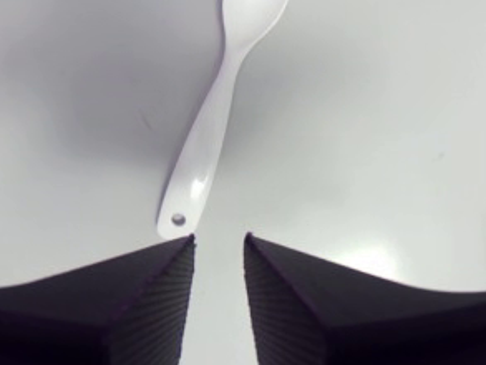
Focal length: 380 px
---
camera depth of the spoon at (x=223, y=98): 15.8 cm.
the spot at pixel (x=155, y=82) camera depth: 15.8 cm.
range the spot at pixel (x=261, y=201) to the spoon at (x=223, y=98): 4.7 cm.
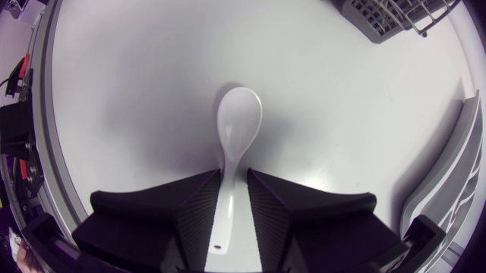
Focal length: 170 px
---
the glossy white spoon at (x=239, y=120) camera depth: 11.2 cm.
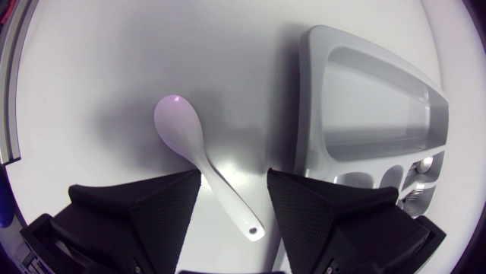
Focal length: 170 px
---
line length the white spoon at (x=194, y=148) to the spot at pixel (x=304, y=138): 6.8 cm.
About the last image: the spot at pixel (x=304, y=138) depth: 8.9 cm.
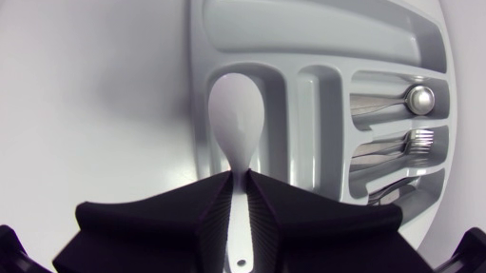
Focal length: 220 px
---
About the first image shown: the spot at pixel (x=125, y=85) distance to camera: 15.8 cm.
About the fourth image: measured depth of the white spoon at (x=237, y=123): 10.2 cm.
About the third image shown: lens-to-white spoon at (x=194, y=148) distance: 10.9 cm.
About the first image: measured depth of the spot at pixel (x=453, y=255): 16.7 cm.
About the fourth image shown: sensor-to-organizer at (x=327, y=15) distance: 19.6 cm.
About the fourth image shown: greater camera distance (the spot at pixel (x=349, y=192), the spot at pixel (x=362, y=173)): The spot at pixel (x=362, y=173).
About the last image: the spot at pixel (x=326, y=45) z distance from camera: 20.0 cm.
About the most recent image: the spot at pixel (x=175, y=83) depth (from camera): 17.0 cm.
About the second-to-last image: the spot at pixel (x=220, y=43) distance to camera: 10.4 cm.
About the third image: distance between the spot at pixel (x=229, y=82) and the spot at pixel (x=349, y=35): 8.7 cm.
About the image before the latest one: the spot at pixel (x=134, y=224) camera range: 4.4 cm.
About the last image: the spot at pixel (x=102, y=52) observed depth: 15.0 cm.
